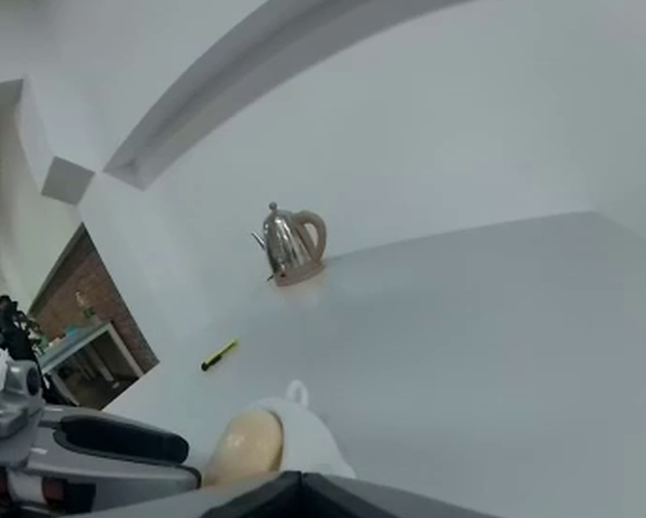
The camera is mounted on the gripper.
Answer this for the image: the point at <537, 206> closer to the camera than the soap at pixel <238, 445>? no
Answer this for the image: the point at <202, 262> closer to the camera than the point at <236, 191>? no
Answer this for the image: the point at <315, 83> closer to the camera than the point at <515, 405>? no
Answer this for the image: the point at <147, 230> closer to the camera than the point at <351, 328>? no
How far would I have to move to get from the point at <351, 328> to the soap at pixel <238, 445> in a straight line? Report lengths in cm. about 30.2 cm
